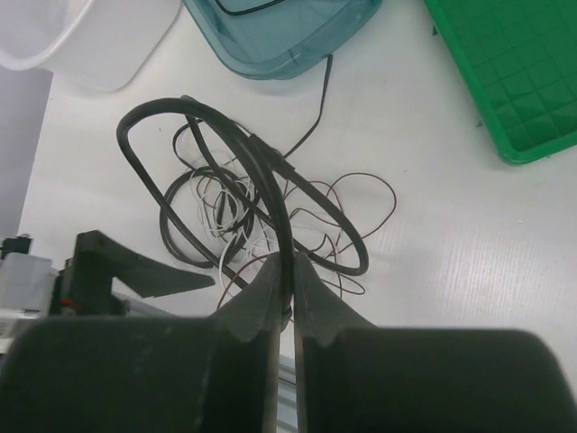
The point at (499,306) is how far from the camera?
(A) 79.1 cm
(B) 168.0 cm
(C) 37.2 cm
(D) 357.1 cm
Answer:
C
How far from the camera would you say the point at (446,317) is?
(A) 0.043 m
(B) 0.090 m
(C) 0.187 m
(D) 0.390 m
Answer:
D
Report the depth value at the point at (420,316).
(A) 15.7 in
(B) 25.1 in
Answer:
A
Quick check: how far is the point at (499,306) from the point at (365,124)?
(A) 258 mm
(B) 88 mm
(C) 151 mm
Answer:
A
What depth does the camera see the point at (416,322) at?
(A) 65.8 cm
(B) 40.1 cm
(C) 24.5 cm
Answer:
B
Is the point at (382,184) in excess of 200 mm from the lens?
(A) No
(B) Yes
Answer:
B
